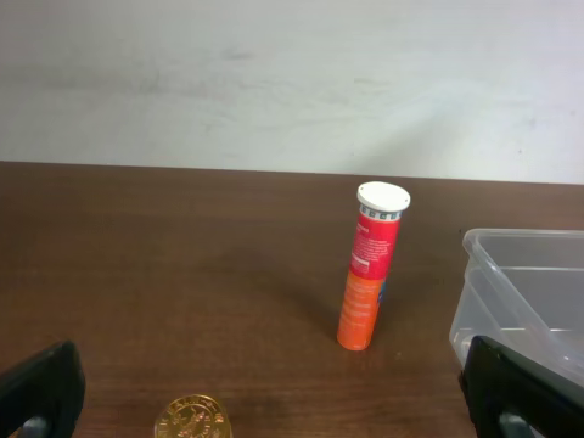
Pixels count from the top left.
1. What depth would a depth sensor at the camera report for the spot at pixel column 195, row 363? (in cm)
29.8 centimetres
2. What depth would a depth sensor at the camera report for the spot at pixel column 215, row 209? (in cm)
50.8 centimetres
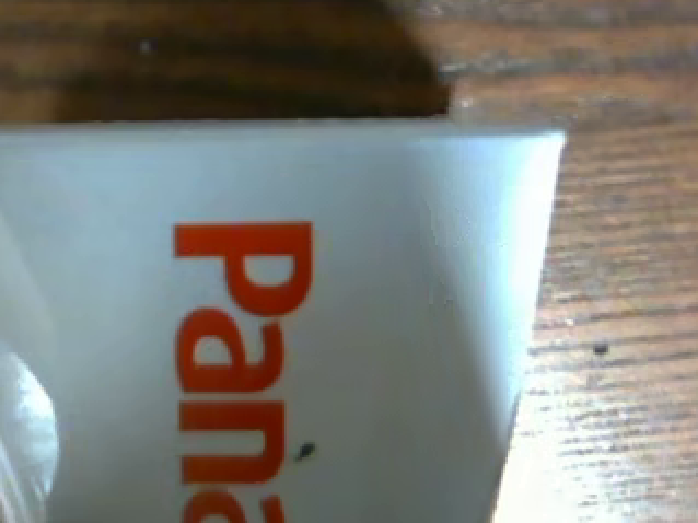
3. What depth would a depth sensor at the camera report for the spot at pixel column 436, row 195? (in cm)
6.0 centimetres
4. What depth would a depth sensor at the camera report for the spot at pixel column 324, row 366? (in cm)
6.1 centimetres
